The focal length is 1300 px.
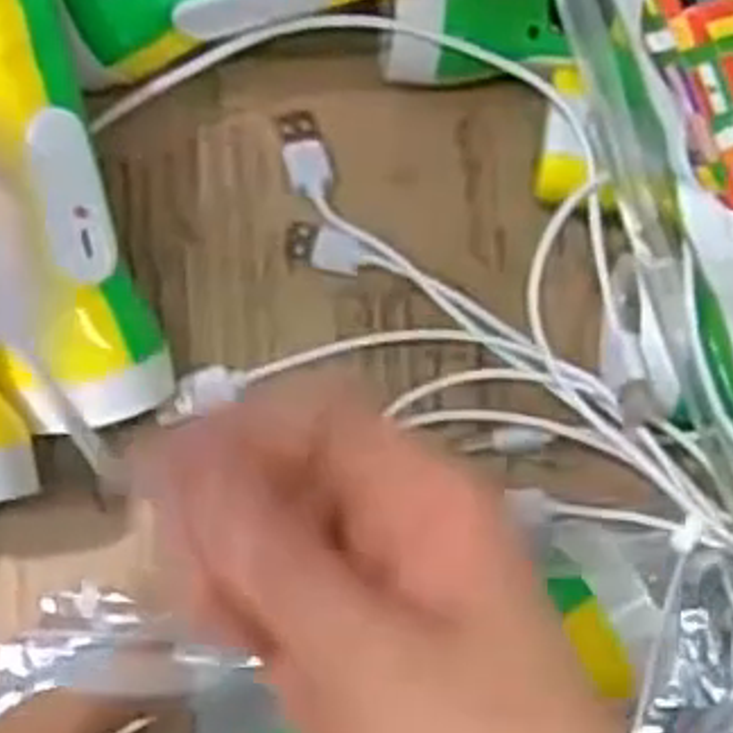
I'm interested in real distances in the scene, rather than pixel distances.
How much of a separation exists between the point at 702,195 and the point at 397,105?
0.443 ft

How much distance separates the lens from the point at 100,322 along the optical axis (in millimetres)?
401

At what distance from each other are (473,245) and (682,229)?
97 mm

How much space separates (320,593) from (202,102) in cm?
25.1

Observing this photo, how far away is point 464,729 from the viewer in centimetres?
23.1

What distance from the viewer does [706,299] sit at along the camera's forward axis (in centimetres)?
37.3

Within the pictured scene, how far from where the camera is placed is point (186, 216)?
17.67 inches

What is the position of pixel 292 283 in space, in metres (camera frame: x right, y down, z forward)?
(-0.024, -0.026, 0.445)

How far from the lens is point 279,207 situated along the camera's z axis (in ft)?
1.475

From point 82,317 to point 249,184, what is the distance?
0.276 ft

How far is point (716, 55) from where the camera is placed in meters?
0.340

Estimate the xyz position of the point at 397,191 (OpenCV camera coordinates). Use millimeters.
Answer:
(11, -59, 457)

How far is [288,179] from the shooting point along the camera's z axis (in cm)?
44.4

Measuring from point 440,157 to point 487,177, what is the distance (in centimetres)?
1.8

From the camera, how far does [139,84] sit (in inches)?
17.16

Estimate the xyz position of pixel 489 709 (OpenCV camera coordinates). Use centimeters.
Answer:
(2.2, 6.3, 23.2)

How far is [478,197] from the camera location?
453mm
